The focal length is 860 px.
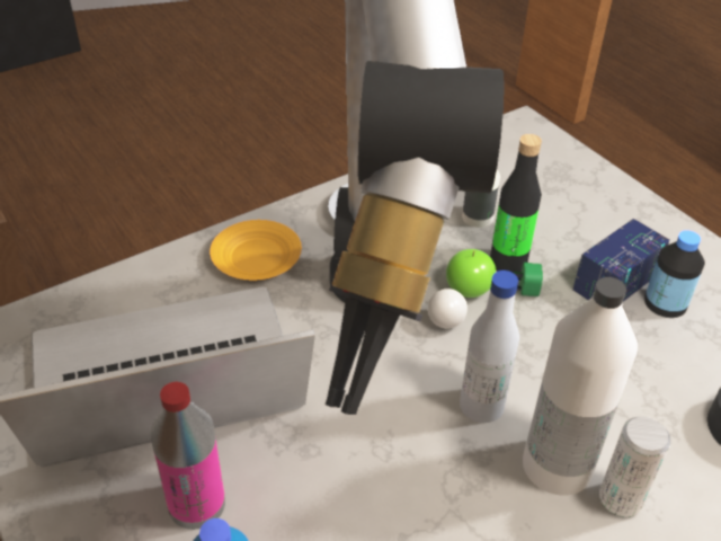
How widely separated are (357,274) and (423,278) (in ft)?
0.179

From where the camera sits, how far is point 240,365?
971 millimetres

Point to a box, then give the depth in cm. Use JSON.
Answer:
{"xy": [621, 259], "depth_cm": 125.8}

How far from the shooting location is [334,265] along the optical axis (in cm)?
129.7

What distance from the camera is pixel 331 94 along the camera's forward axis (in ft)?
9.363

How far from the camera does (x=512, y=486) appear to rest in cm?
106.1

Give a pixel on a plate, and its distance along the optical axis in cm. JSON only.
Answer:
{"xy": [256, 249], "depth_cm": 136.6}

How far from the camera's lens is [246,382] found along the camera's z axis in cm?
101.8

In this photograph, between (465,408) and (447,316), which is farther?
(447,316)

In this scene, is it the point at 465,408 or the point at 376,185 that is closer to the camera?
the point at 376,185

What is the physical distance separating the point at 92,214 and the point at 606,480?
5.734ft

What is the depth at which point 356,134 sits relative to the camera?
1.053m

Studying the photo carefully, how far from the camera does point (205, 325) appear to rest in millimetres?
1234

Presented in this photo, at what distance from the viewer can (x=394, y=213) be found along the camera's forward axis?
70.1 centimetres

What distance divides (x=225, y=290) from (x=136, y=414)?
1.087 ft

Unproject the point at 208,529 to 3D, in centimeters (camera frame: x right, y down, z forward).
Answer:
(-15.0, 25.5, 85.1)

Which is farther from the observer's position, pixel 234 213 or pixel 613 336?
pixel 234 213

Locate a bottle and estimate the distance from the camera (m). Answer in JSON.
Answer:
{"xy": [580, 391], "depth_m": 0.922}

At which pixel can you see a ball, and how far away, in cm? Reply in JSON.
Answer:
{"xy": [447, 308], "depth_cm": 121.5}

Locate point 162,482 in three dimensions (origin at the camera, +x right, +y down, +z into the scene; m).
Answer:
(-0.222, 0.238, 0.968)

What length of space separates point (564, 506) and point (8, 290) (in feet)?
3.608
